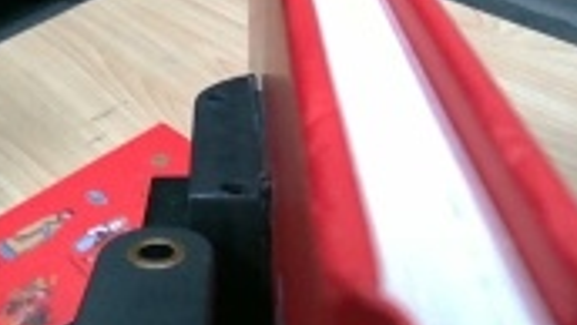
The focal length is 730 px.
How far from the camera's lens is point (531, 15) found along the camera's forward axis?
5.440ft

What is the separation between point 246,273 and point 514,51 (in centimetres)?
49.1

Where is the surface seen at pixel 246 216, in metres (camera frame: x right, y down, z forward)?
(-0.005, 0.007, 0.094)

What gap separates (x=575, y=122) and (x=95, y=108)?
0.324m

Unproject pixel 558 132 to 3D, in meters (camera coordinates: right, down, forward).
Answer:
(0.171, -0.020, 0.475)

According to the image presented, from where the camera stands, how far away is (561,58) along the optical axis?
534mm

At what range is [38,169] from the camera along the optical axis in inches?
18.46

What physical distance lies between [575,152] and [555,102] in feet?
0.168

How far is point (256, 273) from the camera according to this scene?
0.311 feet

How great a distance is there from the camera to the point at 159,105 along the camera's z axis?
1.684 ft

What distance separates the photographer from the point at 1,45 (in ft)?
1.914

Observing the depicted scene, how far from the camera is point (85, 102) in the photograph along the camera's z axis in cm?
52.1

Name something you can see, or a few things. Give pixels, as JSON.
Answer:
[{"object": "held book", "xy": [417, 192]}]

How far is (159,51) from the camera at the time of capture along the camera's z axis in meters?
0.566
